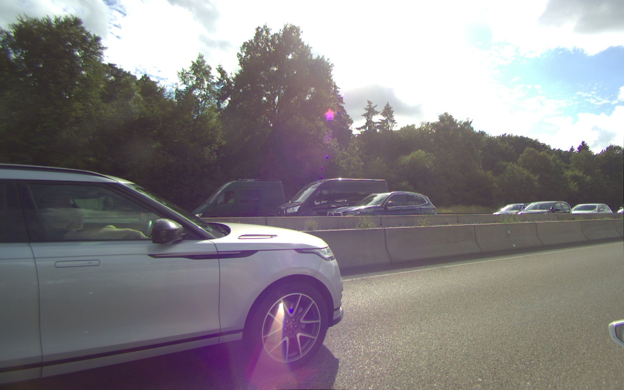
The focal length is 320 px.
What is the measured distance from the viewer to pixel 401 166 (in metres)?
63.8

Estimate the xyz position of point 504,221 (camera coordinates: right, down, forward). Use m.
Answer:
(6.18, 0.76, 10.36)

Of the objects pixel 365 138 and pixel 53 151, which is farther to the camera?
pixel 365 138

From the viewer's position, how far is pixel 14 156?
30625 millimetres

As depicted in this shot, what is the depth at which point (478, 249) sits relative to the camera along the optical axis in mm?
9215

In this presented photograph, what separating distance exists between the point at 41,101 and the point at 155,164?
42.1 feet

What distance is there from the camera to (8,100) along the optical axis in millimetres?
30853

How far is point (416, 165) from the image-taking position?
62933 millimetres

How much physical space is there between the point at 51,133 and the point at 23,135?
2509 millimetres

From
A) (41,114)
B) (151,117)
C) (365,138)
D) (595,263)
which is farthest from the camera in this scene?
(365,138)

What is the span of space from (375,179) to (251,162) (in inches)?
955

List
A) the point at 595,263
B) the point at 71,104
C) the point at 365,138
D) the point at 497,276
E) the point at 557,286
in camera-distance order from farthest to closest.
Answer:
1. the point at 365,138
2. the point at 71,104
3. the point at 595,263
4. the point at 497,276
5. the point at 557,286

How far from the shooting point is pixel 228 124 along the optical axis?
42.6 m

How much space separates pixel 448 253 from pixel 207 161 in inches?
1401

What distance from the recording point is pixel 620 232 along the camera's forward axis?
14.8 metres

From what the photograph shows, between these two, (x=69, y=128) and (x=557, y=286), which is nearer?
(x=557, y=286)

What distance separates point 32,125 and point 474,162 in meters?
83.6

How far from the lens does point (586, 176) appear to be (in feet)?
253

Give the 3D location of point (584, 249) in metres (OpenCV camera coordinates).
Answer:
(8.46, 1.55, 10.03)

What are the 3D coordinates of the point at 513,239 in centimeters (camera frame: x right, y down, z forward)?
(645, 131, 1038)

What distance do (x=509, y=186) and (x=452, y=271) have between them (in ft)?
215

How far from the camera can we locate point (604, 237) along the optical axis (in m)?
13.2

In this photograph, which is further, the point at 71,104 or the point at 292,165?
the point at 292,165
